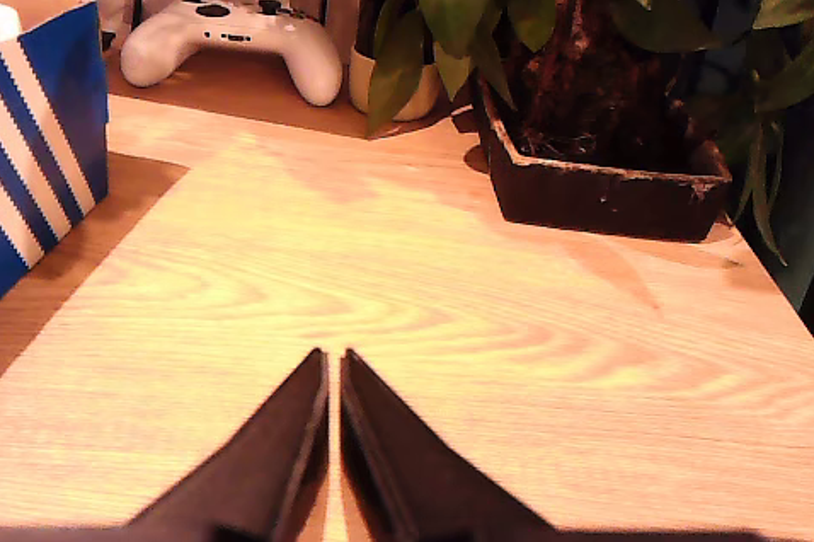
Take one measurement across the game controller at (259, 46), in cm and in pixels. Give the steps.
Real span ≈ 14.8 cm
Opposite edges: (132, 33), (337, 54)
Apparent span = √((337 − 132)² + (54 − 33)²) = 206 px
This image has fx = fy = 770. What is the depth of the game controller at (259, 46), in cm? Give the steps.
Distance = focal length × real span ÷ apparent span = 770 × 14.8 ÷ 206 = 55.3 cm
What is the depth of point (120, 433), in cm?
28.8
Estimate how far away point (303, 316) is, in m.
0.357
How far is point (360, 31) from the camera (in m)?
0.539
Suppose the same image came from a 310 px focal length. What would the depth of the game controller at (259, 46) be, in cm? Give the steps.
Distance = focal length × real span ÷ apparent span = 310 × 14.8 ÷ 206 = 22.3 cm
